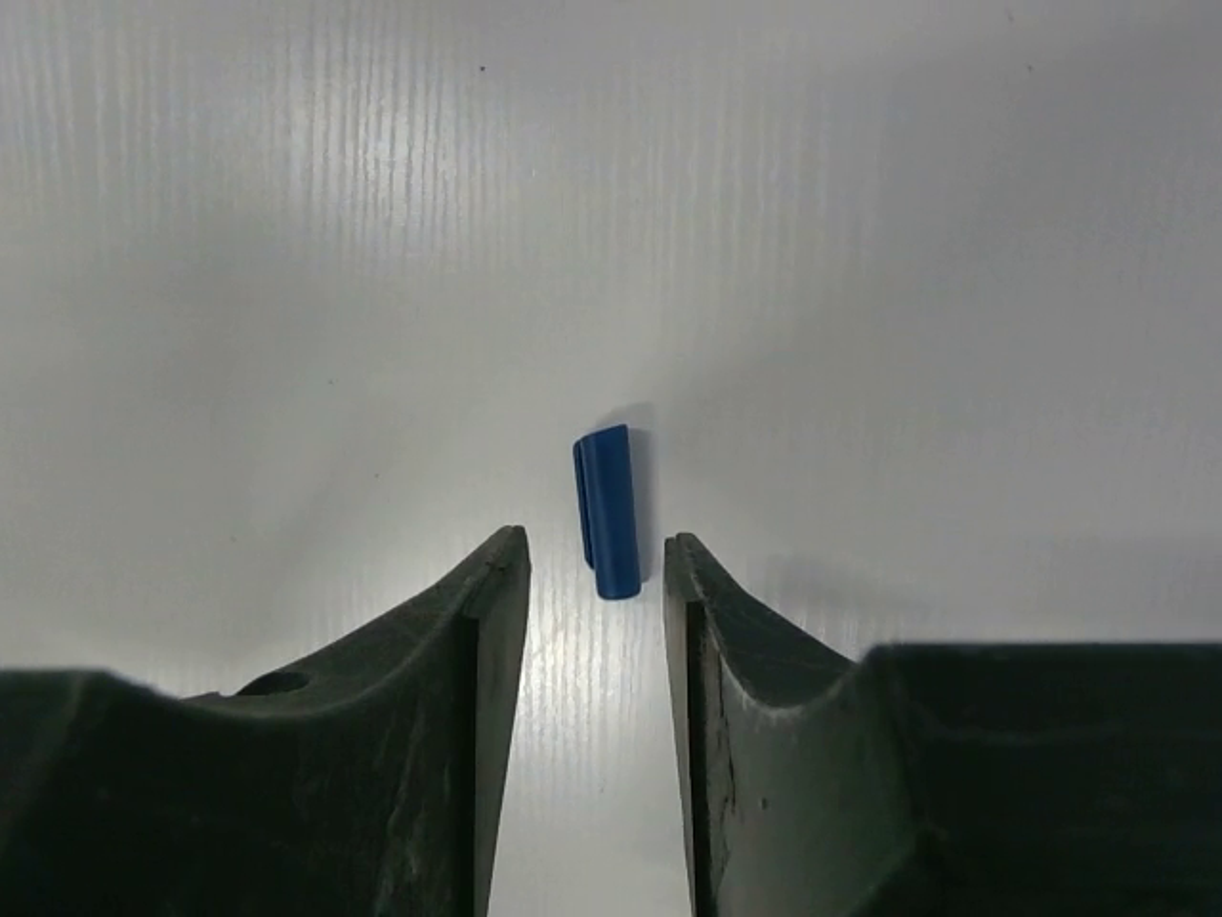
Check whether the width of the blue pen cap is under 3.1 cm.
Yes
Work out how long the blue pen cap is. No need to be exact.
4 cm
